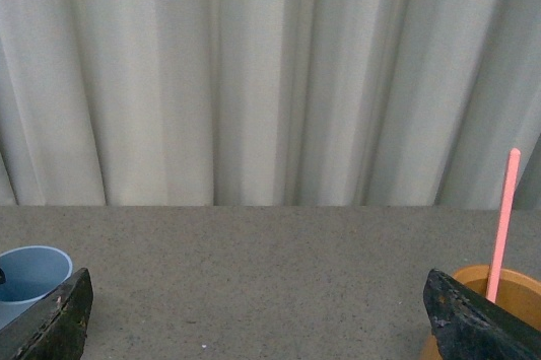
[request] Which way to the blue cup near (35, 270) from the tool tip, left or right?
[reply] It's left for the blue cup near (35, 270).
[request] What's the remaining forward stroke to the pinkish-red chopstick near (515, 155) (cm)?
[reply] Around 21.1 cm forward.
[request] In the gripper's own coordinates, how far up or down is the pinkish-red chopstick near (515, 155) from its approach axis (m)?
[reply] It's 0.066 m down.
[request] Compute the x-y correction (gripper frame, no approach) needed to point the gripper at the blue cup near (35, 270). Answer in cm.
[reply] It's 18.5 cm to the left and 19.4 cm down.
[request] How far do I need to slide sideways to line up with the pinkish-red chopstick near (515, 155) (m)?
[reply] About 0.226 m to the right, I think.
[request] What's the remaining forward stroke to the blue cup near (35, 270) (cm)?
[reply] Roughly 22.1 cm.
